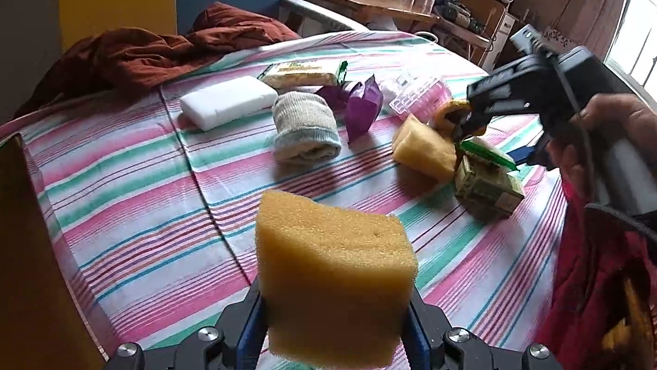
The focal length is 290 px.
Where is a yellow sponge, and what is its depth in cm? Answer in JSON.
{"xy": [337, 272], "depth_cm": 8.6}
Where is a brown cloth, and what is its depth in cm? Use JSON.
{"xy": [128, 60], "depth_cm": 24.3}
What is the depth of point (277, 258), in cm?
8.8
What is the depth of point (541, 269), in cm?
21.5
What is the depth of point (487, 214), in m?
0.250
